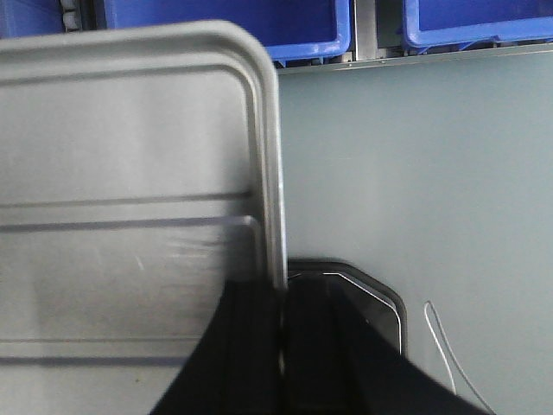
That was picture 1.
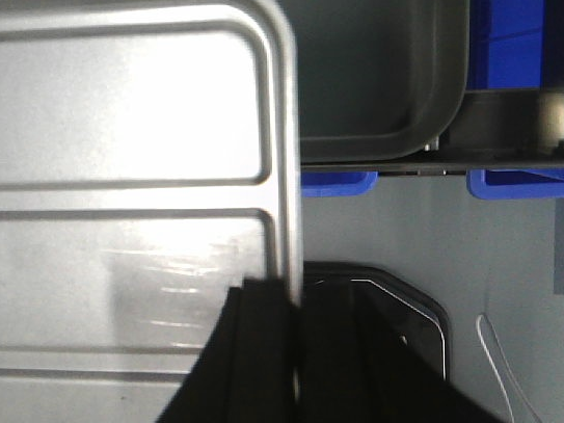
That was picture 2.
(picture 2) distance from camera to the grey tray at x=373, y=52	24 centimetres
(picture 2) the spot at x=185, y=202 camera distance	14 centimetres
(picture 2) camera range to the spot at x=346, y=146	25 centimetres
